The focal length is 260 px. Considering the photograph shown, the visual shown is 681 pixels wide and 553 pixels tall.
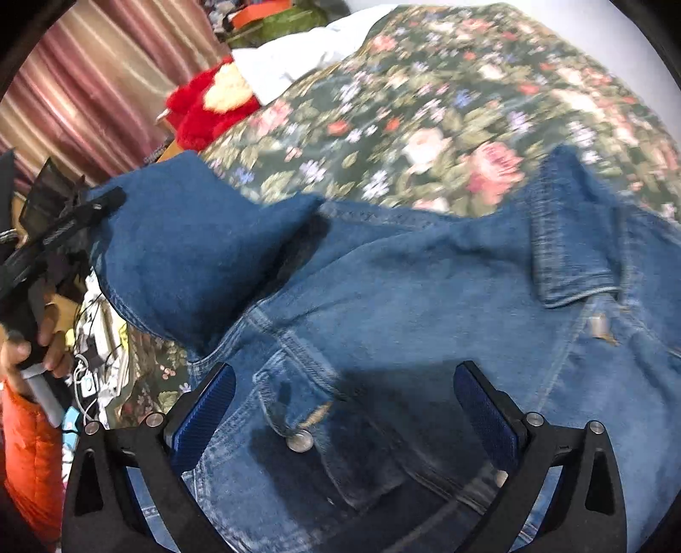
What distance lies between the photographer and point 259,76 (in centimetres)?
36.4

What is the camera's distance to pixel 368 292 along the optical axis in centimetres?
19.1

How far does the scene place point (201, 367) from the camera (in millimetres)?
217

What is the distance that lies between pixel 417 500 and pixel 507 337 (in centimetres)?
10.1

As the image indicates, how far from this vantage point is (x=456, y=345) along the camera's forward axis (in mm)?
139

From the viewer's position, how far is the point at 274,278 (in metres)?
0.222

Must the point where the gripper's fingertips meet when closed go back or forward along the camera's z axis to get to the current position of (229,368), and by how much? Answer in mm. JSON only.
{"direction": "back", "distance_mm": 25}

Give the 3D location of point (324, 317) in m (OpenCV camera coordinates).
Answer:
(-0.014, 0.023, 0.195)

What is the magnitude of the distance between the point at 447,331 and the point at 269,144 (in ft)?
0.881

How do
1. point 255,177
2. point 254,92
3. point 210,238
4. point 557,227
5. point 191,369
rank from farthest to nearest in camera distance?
1. point 254,92
2. point 255,177
3. point 191,369
4. point 210,238
5. point 557,227

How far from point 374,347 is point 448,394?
0.057 m

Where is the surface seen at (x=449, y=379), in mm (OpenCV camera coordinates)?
(58, 50, 129)

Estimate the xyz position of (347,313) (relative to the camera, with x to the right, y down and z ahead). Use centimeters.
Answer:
(0.3, 1.9, 18.9)

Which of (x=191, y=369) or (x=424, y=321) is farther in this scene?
(x=191, y=369)

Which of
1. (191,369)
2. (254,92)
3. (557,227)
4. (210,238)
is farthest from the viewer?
(254,92)

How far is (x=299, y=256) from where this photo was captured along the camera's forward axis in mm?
223

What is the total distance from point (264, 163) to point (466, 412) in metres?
0.288

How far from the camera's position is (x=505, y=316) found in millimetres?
134

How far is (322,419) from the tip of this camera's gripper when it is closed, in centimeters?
5.0

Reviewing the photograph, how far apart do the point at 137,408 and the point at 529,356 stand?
0.428 m

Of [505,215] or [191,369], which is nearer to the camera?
[505,215]

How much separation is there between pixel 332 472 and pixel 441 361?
0.091m

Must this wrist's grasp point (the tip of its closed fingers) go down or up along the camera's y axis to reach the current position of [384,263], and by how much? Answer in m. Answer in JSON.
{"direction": "up", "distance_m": 0.054}

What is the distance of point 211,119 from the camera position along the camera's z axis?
0.368m

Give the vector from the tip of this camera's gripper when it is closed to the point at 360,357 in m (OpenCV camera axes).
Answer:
(0.010, 0.008, 0.034)

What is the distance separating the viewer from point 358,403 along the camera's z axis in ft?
0.475

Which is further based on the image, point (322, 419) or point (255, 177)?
point (255, 177)
